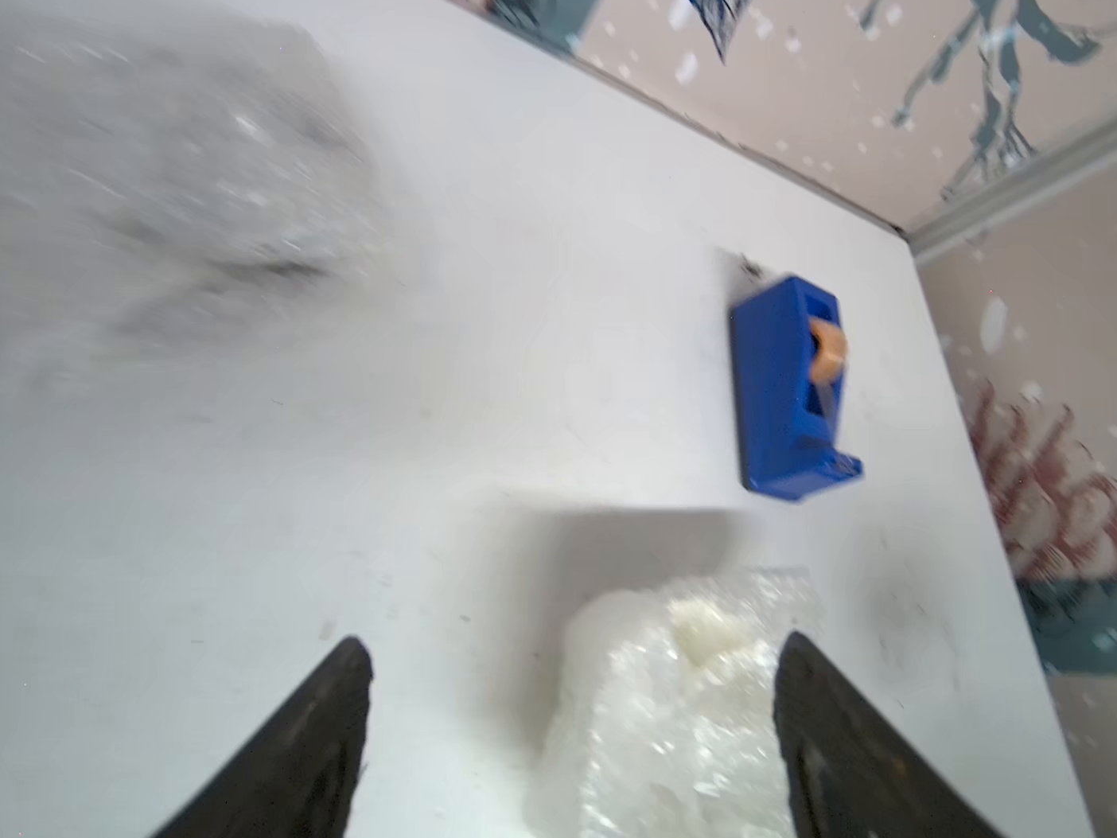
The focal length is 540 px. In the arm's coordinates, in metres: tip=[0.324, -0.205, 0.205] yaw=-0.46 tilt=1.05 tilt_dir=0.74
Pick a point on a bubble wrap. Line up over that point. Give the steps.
Bubble wrap: pixel (151, 178)
Going straight down, the gripper lands at: (345, 652)
Gap right in the image ≈ -0.127 m
Gap up in the image ≈ 0.195 m
Image right, in the arm's axes = (cos(yaw), sin(yaw)) = (cos(-0.46), sin(-0.46)) = (0.896, -0.444)
Image up, in the arm's axes = (-sin(yaw), cos(yaw)) = (0.444, 0.896)
Move = gap right × image right + gap up × image up = -0.127 × (0.896, -0.444) + 0.195 × (0.444, 0.896) = (-0.027, 0.231) m
New position = tip + move = (0.324, -0.205) + (-0.027, 0.231) = (0.297, 0.026) m
Distance to move = √((-0.027)² + 0.231²) = 0.233 m
Lined up before moving (within 0.02 m)? 0.233 ≥ 0.02, so no
